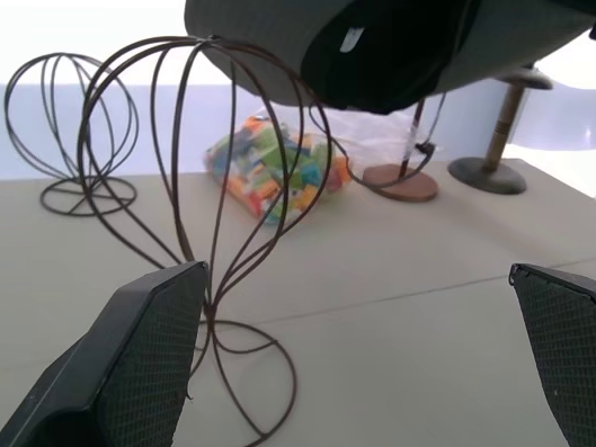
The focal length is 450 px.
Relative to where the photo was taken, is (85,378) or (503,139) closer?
(85,378)

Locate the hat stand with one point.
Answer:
(203,196)

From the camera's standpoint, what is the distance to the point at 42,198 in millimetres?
583

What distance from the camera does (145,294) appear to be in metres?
0.076

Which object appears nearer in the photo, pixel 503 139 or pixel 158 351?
pixel 158 351

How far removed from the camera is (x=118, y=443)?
0.061 m

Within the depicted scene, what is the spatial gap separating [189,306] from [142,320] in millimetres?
23

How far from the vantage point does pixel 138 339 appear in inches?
2.69

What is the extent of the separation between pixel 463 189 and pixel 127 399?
783mm

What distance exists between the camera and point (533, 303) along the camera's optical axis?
0.093 meters

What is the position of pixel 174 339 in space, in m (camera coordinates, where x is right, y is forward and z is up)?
(-0.023, 0.082, -0.021)

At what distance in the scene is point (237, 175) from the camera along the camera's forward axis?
63.9 centimetres

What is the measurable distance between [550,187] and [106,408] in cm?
93.6

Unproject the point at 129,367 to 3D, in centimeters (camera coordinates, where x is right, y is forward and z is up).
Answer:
(-2.5, 6.5, -2.1)

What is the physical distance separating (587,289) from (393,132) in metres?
0.659

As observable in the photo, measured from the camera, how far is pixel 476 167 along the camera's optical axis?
835mm

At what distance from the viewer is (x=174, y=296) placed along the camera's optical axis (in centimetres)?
8.4
